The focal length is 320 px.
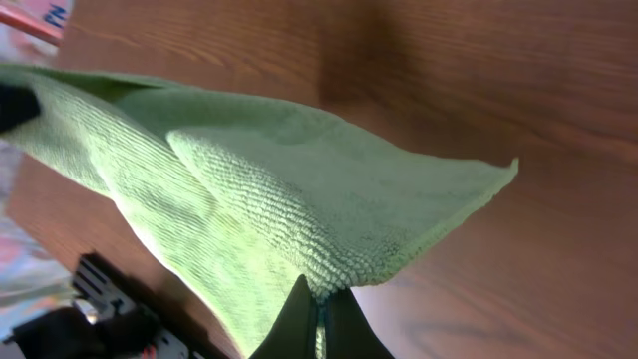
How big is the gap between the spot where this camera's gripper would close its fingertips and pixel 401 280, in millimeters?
284

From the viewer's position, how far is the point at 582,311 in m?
0.28

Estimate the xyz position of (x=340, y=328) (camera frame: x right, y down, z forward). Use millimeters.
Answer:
(5, 29, 62)

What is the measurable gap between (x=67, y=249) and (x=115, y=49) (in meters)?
0.40

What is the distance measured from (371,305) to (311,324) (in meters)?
0.32

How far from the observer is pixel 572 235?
11.47 inches

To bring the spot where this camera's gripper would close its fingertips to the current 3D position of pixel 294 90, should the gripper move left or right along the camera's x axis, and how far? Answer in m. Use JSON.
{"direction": "left", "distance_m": 0.029}

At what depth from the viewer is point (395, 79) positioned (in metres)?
0.38

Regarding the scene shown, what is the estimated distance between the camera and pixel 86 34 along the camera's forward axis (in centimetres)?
68.8

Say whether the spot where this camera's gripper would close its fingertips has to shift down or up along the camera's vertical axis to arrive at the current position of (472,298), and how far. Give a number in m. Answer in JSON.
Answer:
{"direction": "down", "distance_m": 0.085}

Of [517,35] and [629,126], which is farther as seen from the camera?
[517,35]

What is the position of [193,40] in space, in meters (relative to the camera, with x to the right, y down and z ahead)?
(-0.204, -0.230, 0.538)

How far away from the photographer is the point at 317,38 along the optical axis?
43.3 centimetres

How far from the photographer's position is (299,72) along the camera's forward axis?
0.44 metres

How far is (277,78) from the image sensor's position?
0.45m

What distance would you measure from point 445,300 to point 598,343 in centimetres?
12.4

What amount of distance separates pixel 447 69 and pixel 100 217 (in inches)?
24.51

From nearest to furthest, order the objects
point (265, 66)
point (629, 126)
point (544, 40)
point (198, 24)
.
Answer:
point (629, 126) < point (544, 40) < point (265, 66) < point (198, 24)

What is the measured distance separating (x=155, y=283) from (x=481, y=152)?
503mm

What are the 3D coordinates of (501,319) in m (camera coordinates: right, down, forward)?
(0.178, 0.136, 0.307)

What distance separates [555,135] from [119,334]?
1.852 feet

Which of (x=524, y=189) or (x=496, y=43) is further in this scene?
(x=496, y=43)

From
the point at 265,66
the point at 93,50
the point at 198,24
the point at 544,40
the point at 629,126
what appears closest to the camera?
the point at 629,126

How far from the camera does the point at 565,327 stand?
0.939 ft

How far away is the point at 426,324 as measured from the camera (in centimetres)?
33.6

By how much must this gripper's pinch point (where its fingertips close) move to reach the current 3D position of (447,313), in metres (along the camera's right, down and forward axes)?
(0.134, 0.104, 0.234)

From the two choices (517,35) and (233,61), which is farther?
(233,61)
